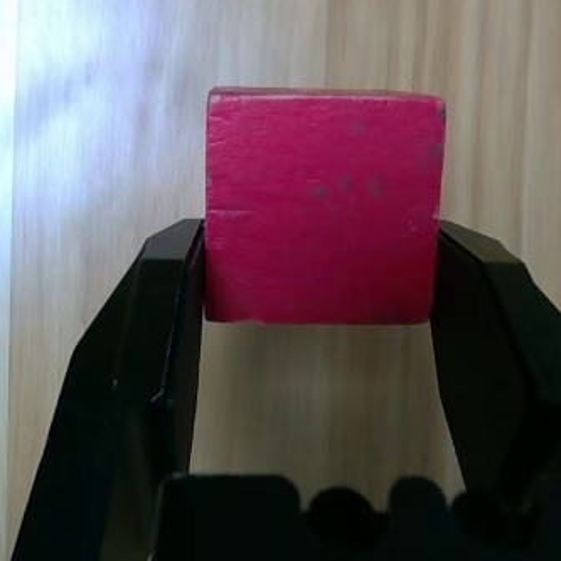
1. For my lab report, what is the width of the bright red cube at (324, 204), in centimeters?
Roughly 4.0 centimeters.
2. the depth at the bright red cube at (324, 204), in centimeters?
Roughly 11.4 centimeters.
